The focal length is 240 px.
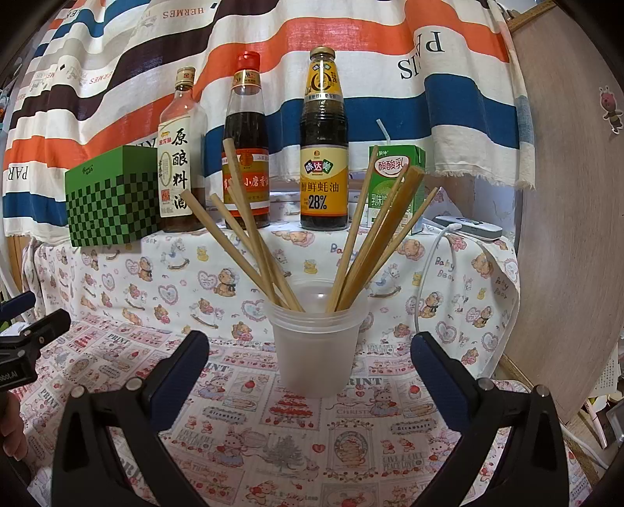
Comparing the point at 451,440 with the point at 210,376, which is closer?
the point at 451,440

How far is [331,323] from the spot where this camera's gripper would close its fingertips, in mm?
50

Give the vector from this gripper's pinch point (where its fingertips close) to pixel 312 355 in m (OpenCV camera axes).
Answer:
(0.001, 0.041, 0.060)

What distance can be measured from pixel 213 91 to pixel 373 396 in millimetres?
432

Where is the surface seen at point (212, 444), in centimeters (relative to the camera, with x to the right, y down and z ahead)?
(-8.2, 15.2, 14.6)

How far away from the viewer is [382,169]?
26.5 cm

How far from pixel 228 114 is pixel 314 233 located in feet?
0.649

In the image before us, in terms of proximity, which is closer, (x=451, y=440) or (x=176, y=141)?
(x=451, y=440)

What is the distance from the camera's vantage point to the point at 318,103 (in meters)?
0.228

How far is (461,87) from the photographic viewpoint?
16.1 cm

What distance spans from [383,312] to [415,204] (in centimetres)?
13.6

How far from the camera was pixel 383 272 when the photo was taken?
0.865 ft

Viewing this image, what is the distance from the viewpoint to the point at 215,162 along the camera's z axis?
0.294 m

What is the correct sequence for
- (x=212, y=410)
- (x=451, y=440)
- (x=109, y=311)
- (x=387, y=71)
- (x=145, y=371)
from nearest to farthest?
(x=451, y=440) → (x=212, y=410) → (x=145, y=371) → (x=387, y=71) → (x=109, y=311)

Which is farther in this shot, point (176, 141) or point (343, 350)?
point (176, 141)

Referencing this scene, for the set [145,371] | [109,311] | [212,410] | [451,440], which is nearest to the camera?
[451,440]

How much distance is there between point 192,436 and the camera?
0.149 metres

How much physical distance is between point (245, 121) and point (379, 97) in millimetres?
181

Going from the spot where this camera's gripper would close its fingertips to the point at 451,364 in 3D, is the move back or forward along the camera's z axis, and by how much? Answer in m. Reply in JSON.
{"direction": "back", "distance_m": 0.057}

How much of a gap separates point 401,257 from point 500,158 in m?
0.188

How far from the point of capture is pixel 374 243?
139 millimetres

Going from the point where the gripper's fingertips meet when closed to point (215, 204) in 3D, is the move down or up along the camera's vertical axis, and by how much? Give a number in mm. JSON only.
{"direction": "up", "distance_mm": 94}

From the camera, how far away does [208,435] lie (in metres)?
0.154

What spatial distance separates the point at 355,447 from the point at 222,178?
327mm

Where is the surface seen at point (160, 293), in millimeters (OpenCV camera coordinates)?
(-212, 42, 290)

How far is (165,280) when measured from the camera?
11.13 inches

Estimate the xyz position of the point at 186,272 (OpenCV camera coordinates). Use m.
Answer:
(-0.160, 0.012, 0.279)
